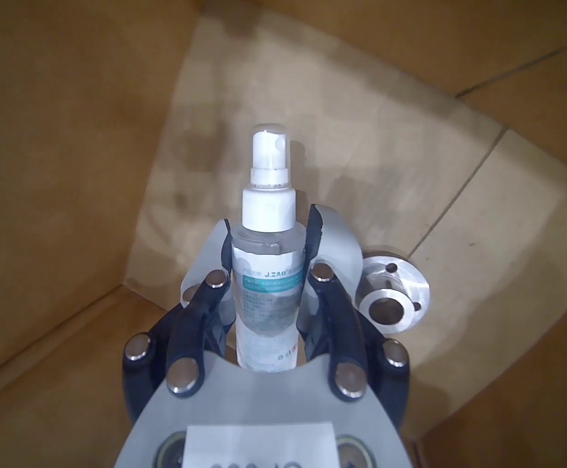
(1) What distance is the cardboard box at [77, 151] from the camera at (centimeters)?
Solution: Approximately 8.9 cm.
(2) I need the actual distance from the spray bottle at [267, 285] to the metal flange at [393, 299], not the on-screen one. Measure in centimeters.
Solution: They're about 8.0 cm apart.
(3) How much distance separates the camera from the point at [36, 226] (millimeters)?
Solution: Maybe 88 mm.
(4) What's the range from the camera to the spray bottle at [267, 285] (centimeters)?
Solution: 10.3 cm, roughly.
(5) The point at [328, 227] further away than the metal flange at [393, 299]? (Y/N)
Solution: N
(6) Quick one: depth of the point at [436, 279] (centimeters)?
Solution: 13.9 cm, roughly.
